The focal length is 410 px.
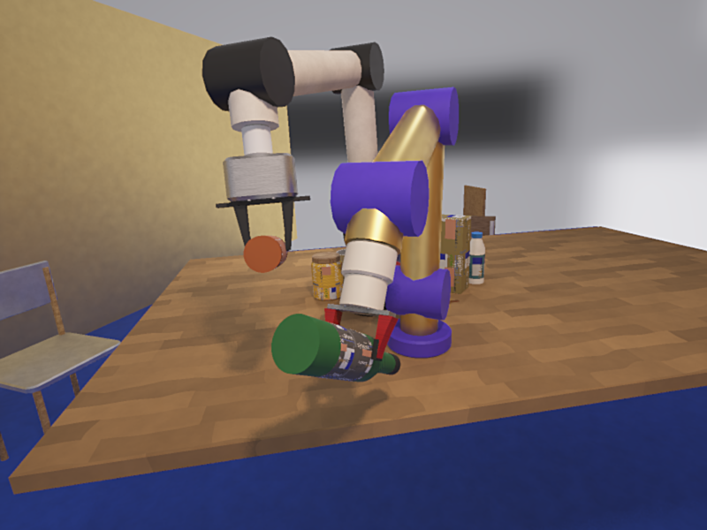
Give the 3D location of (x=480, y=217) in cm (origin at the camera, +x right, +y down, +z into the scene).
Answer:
(85.4, -31.8, 274.2)

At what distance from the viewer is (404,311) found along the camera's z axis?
2.549ft

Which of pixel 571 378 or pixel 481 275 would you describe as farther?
pixel 481 275

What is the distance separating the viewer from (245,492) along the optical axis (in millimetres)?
1649

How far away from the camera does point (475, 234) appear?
1.138 meters

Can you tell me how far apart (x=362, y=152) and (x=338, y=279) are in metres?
0.354

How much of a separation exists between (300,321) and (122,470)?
36.6 centimetres

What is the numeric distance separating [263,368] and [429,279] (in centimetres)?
35.0

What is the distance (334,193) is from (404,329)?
371mm

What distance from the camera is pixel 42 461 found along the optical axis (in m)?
0.546

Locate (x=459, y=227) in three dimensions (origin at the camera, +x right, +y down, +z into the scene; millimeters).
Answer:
(273, -96, 1045)

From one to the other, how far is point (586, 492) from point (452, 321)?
1.208 meters

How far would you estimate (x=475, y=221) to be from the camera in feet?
9.056

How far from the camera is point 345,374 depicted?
1.482 ft

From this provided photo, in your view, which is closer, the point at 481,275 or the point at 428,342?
the point at 428,342

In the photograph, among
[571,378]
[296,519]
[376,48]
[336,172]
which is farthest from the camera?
[296,519]

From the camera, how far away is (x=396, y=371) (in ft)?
1.911

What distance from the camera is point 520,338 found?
2.724 ft

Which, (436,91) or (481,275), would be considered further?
(481,275)

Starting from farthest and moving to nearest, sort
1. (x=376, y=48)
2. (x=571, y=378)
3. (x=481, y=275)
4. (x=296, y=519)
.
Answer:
1. (x=296, y=519)
2. (x=481, y=275)
3. (x=376, y=48)
4. (x=571, y=378)

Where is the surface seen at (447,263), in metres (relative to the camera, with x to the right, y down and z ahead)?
(0.252, -0.004, 1.088)

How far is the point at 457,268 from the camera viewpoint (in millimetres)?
1076

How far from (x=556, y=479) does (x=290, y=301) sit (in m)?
1.371
